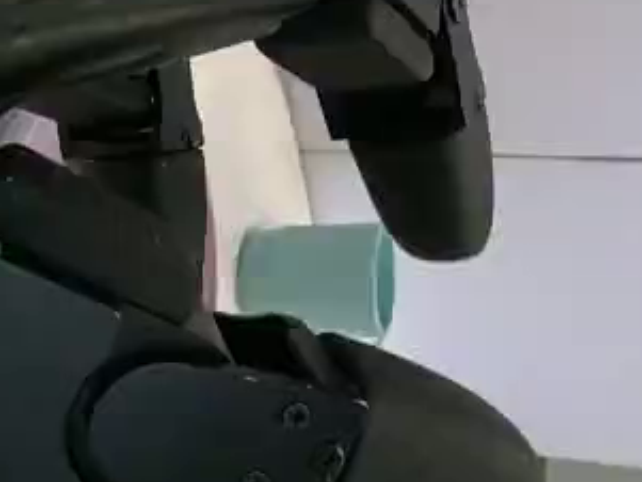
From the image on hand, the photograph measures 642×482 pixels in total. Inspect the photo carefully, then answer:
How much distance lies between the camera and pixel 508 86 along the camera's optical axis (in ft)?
1.932

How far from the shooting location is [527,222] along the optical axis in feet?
2.153

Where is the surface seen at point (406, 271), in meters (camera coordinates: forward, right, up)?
(0.727, 0.074, -0.026)

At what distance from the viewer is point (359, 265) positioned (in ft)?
1.740

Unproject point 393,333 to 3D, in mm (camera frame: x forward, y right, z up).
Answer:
(778, 67, -85)

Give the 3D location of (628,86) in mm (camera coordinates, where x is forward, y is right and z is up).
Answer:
(561, 208, 105)

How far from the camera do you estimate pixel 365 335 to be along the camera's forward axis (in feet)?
1.783

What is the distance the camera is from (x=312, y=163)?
694mm

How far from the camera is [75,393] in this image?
0.087 m

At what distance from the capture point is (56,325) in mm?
85

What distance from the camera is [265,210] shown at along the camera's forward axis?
61.9 centimetres

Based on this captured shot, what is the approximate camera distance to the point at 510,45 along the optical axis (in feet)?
1.868
